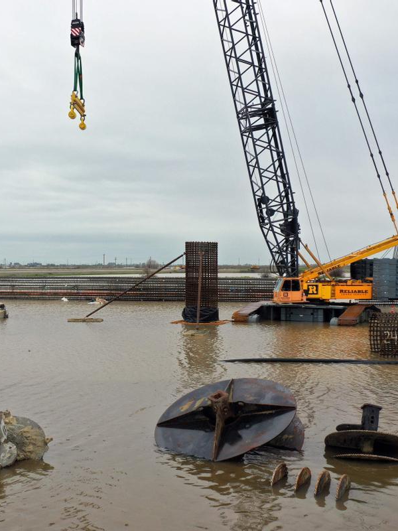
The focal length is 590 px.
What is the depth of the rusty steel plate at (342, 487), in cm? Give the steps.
Endpoints: (346, 474), (339, 500)
Physical size ≈ 27.6 cm
Size in the image = √((346 - 339)² + (500 - 474)²) = 27 px
Depth = focal length · physical size / size in the image = 590 · 27.6 / 27 = 603.1 cm
